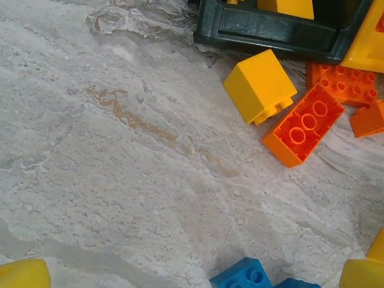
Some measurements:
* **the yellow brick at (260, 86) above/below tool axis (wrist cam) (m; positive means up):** 0.03
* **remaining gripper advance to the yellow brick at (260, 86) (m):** 0.14
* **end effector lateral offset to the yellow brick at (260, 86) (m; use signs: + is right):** 0.05
